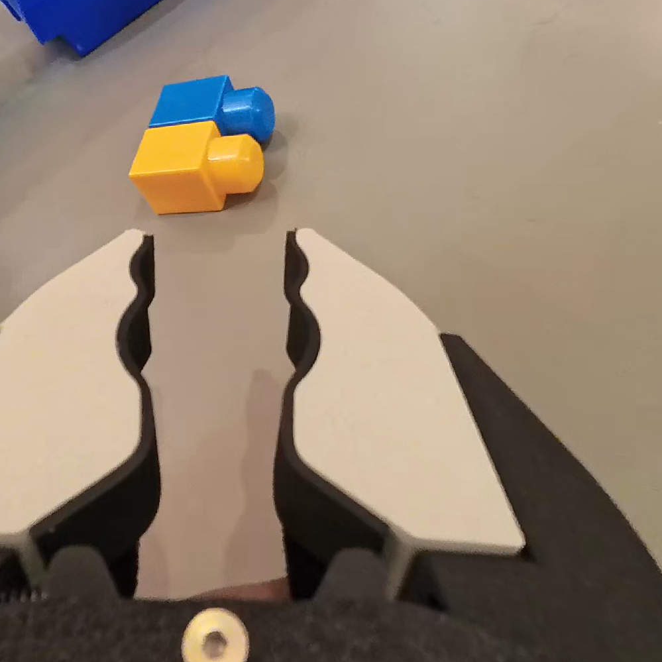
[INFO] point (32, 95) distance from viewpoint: 34.4cm.
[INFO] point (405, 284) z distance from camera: 22.0cm.
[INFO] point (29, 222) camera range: 28.3cm.
